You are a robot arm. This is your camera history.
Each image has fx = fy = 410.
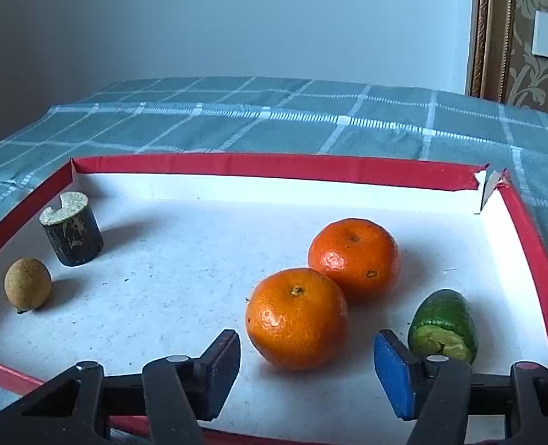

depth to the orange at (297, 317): 156 millimeters
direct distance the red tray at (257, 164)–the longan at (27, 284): 166 millimeters
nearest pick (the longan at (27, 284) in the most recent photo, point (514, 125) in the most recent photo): the longan at (27, 284) in the most recent photo
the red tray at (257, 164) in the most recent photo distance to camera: 278 millimeters
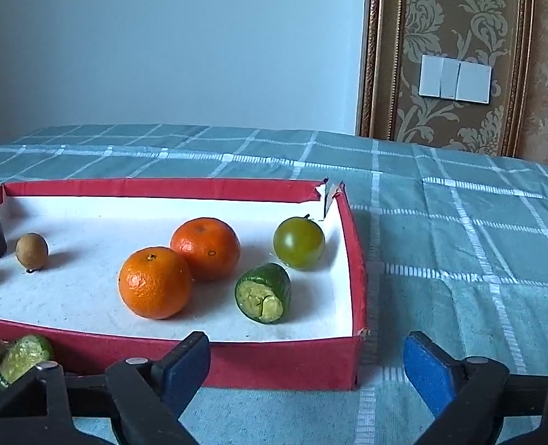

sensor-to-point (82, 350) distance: 172 millimeters
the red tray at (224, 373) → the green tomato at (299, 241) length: 112 millimeters
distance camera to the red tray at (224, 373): 178 millimeters
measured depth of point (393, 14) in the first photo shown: 701 millimeters
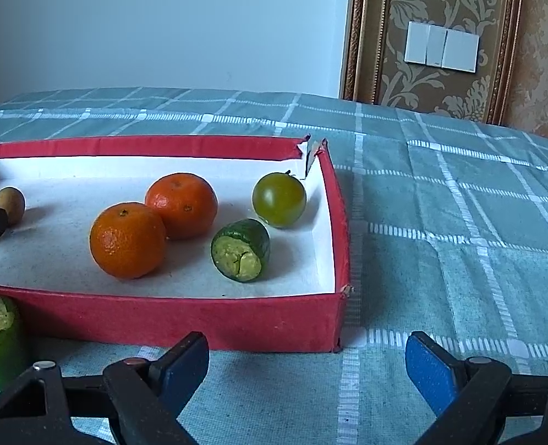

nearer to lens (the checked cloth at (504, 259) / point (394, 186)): the checked cloth at (504, 259)
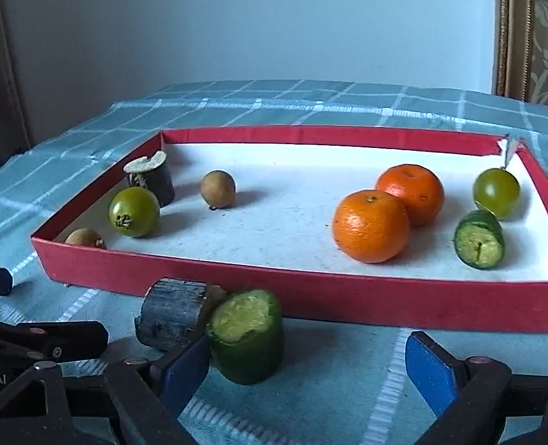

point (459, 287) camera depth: 162 millimeters
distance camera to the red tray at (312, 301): 187 millimeters
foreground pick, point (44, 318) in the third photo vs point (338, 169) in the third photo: point (44, 318) in the third photo
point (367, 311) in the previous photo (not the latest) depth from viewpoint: 204 millimeters
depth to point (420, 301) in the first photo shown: 198 millimeters
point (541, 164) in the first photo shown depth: 329 millimeters
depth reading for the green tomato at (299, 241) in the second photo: 267 millimeters
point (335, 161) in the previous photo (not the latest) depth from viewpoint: 383 millimeters
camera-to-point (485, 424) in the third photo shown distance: 61 millimeters
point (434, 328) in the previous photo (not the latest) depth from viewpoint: 193 millimeters
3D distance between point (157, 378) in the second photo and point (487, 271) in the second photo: 267 millimeters
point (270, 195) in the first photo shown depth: 280 millimeters
